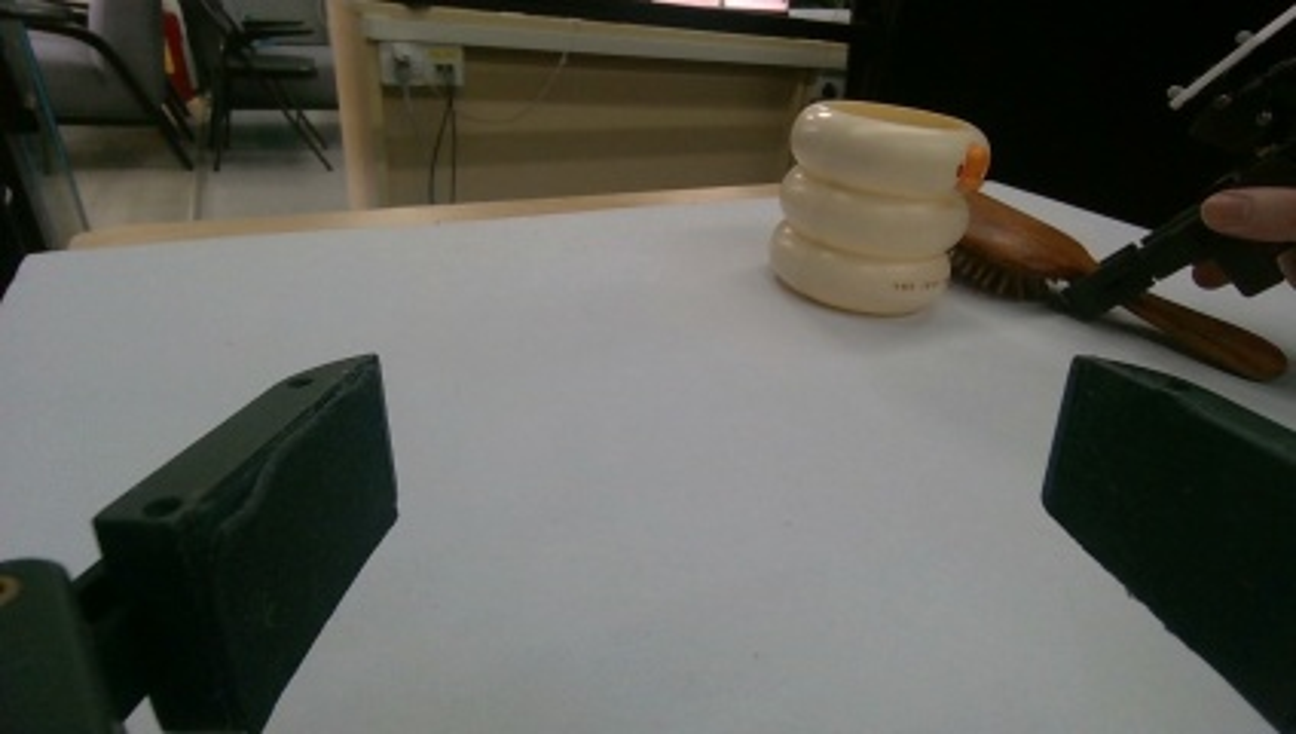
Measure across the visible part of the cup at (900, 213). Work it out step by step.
Physical size ≈ 9.9 cm
Endpoints: (782, 190), (968, 227)
Size in the image = √((968 − 782)² + (227 − 190)²) = 190 px
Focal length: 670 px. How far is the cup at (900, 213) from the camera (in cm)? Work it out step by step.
Depth = focal length × physical size / size in the image = 670 × 9.9 / 190 = 34.9 cm
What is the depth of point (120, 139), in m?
3.113
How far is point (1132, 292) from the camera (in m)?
0.369
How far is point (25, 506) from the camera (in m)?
0.188
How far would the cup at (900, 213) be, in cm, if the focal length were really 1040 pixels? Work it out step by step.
Depth = focal length × physical size / size in the image = 1040 × 9.9 / 190 = 54.2 cm
